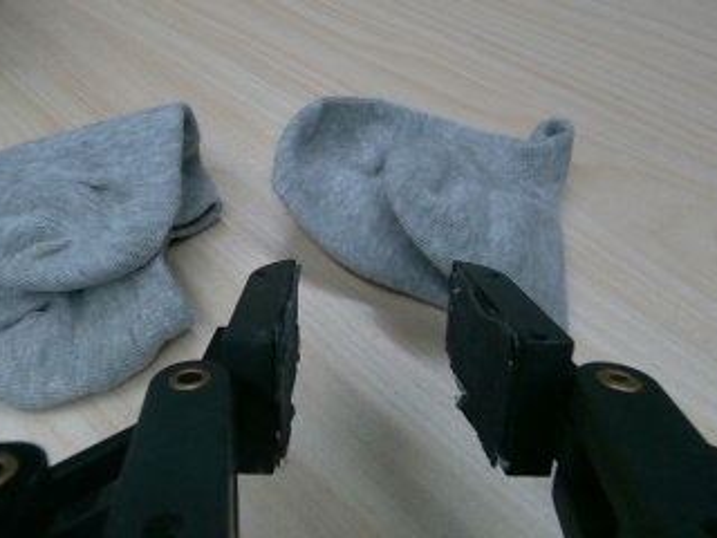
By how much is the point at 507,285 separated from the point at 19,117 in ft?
0.693

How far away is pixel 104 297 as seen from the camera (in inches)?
5.66

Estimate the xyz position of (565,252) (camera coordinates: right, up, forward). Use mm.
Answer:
(69, 6, 167)

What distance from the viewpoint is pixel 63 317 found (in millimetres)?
143

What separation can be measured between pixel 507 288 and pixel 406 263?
0.065m

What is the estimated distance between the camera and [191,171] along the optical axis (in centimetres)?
16.7

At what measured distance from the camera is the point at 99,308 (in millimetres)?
143

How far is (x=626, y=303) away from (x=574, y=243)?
25mm

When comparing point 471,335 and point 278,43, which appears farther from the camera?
point 278,43

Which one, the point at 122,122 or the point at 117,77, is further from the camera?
the point at 117,77

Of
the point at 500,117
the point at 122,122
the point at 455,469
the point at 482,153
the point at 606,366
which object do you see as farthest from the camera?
the point at 500,117

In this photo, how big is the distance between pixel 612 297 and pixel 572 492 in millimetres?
104

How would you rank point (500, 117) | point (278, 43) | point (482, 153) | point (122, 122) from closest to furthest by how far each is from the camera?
point (122, 122) → point (482, 153) → point (500, 117) → point (278, 43)

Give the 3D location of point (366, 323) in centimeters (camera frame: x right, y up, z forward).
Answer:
(0.2, -1.7, 14.9)

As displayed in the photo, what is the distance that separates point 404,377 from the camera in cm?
14.0

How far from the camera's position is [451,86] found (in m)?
0.213

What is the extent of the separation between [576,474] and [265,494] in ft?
0.265

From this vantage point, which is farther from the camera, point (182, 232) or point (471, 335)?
point (182, 232)

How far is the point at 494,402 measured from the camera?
0.258ft

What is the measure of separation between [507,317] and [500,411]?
14 millimetres

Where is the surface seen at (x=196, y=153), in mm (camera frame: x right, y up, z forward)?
(-57, 41, 168)

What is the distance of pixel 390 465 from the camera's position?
127mm

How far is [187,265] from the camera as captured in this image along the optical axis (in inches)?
6.23
